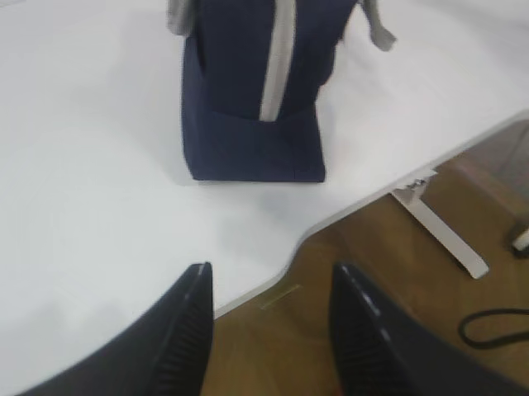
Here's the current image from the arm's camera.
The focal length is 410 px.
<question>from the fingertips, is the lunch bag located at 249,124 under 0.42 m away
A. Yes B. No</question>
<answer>A</answer>
